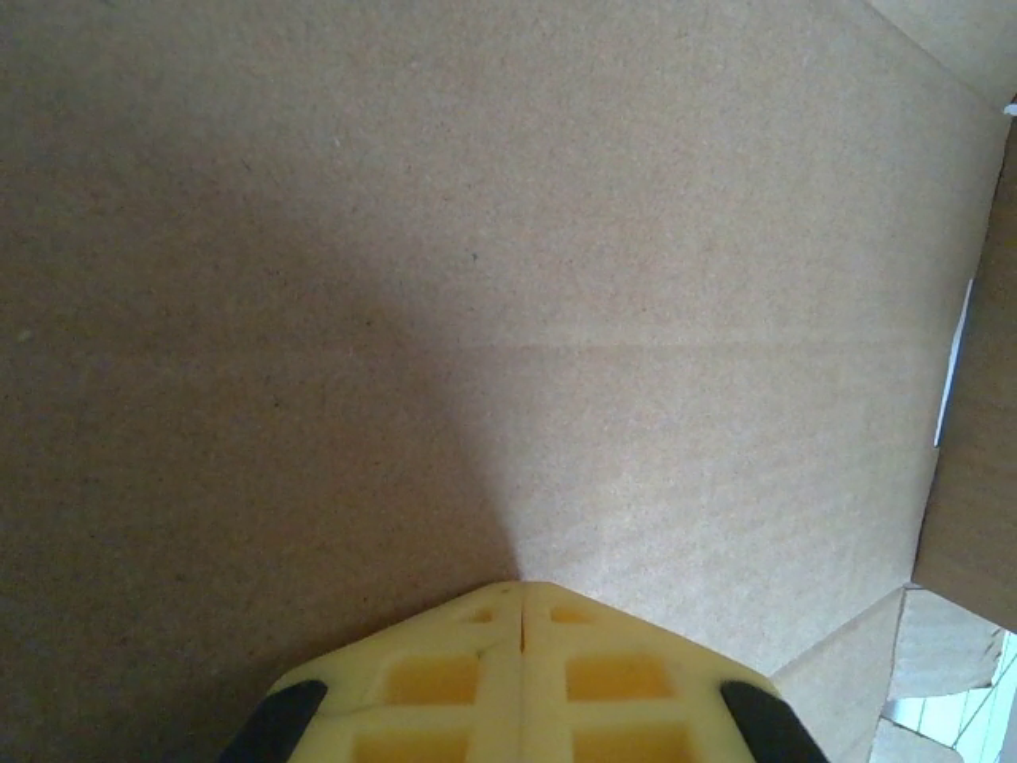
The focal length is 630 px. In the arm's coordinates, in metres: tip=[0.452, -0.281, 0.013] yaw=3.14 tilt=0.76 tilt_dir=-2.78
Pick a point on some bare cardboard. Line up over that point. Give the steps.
Bare cardboard: at (477, 237)
Where the gripper would land: (503, 606)
Offset right in the image ≈ -0.005 m
Offset up in the image ≈ 0.055 m
Image right, in the arm's axes = (cos(yaw), sin(yaw)) = (cos(3.14), sin(3.14)) = (-1.000, 0.002)
Image up, in the arm's axes = (-sin(yaw), cos(yaw)) = (-0.002, -1.000)
Move = offset right × image right + offset up × image up = -0.005 × (-1.000, 0.002) + 0.055 × (-0.002, -1.000) = (0.005, -0.055) m
Goal = tip + move = (0.452, -0.281) + (0.005, -0.055) = (0.457, -0.336) m
Distance to move = √(0.005² + (-0.055)²) = 0.055 m
Lined up before the move (within 0.02 m)? 0.055 ≥ 0.02, so no
